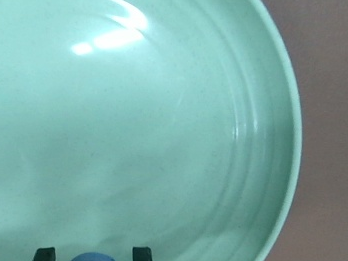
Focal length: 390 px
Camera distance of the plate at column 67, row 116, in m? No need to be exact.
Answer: 0.17 m
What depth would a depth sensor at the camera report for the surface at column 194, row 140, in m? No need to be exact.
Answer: 0.18 m
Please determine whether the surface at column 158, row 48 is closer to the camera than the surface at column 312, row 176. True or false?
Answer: true
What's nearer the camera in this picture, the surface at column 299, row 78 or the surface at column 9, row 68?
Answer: the surface at column 9, row 68
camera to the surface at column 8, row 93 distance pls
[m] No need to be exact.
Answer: 0.17 m
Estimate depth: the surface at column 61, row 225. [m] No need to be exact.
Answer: 0.18 m
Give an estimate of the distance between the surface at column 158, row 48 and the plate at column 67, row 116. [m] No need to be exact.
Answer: 0.05 m
